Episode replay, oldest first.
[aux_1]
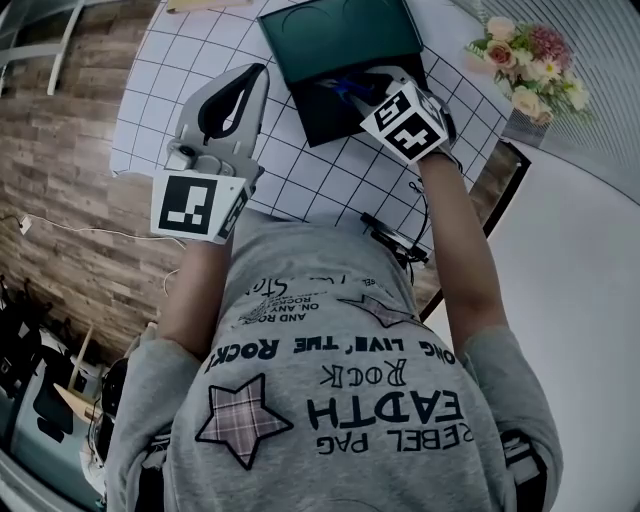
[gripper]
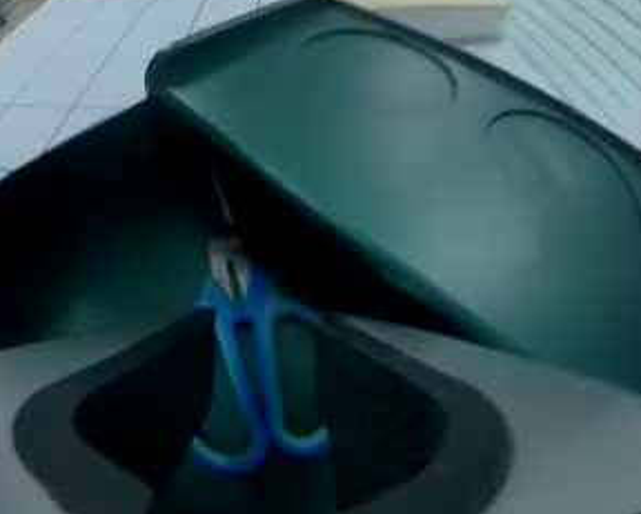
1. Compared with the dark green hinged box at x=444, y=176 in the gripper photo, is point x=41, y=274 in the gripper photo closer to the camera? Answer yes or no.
No.
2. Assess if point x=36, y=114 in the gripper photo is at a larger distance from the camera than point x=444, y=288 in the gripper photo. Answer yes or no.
Yes.
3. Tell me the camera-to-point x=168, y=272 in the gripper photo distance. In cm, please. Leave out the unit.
16.2
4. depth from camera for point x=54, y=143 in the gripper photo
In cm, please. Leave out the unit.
17.7
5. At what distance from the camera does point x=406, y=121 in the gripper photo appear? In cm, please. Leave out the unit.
12.7
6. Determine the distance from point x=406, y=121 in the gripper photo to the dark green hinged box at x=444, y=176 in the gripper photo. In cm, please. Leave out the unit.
2.9
